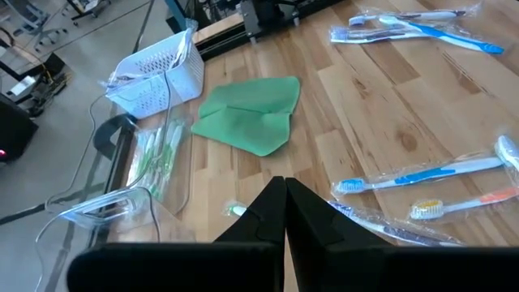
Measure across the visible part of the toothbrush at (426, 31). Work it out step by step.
Physical span ≈ 19.1 cm
Endpoints: (379, 18), (502, 52)
Span in pixels = √((502 - 379)² + (52 - 18)²) = 128 px
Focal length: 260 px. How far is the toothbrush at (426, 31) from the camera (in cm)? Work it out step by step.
Distance = focal length × physical span / span in pixels = 260 × 19.1 / 128 = 38.8 cm
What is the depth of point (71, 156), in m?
2.29
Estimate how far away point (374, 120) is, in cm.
36.9
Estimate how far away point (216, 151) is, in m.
0.45
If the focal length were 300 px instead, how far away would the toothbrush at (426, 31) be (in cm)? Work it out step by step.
Distance = focal length × physical span / span in pixels = 300 × 19.1 / 128 = 44.8 cm
